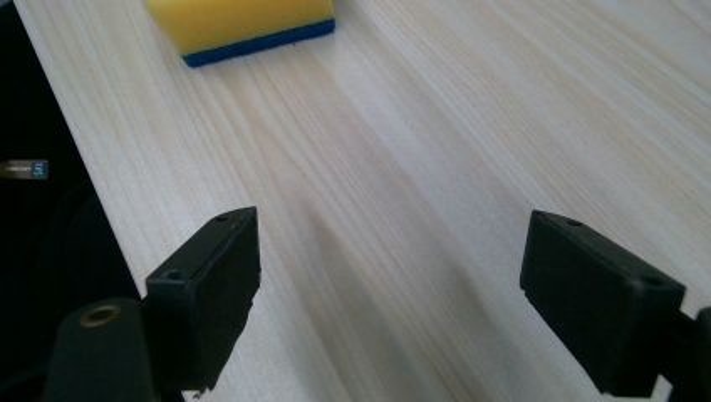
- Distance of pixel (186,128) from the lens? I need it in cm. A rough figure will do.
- It's about 15 centimetres away.
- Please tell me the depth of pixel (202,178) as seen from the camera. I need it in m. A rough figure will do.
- The camera is 0.14 metres from pixel (202,178).
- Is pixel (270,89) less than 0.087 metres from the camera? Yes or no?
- no
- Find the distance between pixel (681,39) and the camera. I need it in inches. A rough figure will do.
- Somewhere near 6 inches.
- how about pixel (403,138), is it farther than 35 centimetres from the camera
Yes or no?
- no
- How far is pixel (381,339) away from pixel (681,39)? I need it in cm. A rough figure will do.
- It's about 17 centimetres.
